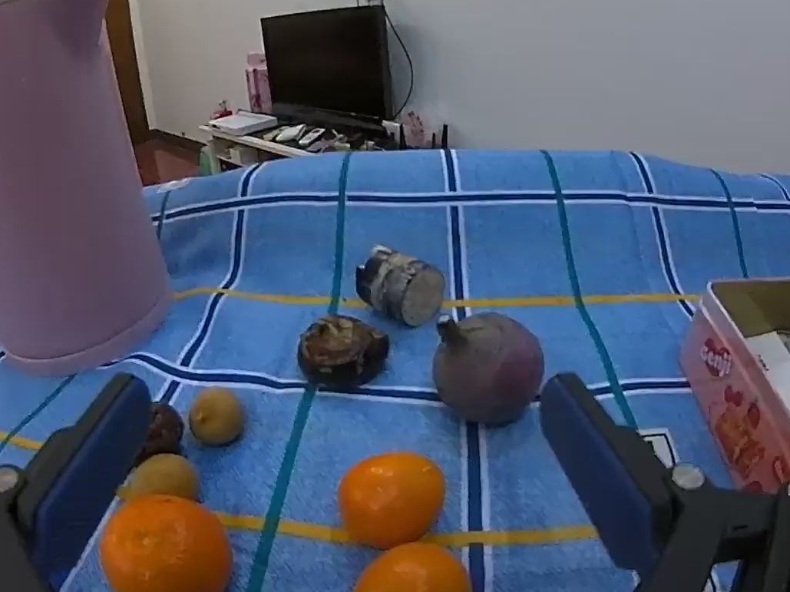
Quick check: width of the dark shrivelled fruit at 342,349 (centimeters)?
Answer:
Approximately 4.5 centimeters
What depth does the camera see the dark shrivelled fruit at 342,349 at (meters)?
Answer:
Approximately 0.223 meters
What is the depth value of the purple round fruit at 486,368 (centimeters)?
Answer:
Approximately 18.4 centimeters
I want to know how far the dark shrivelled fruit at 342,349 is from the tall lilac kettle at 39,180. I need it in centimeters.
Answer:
Approximately 18.3 centimeters
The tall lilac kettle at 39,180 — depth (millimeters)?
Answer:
Approximately 211 millimeters
